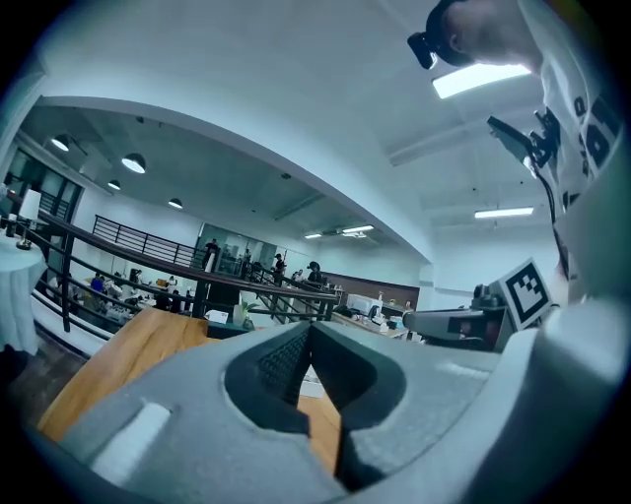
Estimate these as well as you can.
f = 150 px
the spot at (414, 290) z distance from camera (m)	4.03
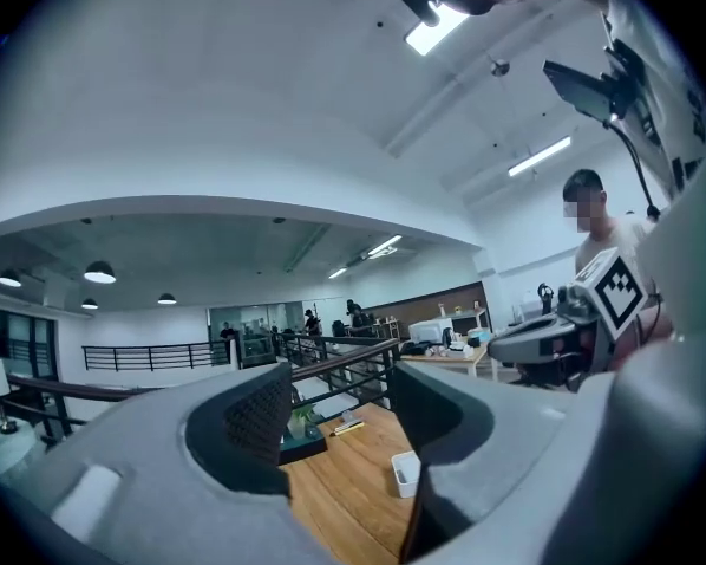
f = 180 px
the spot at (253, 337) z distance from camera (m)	5.07
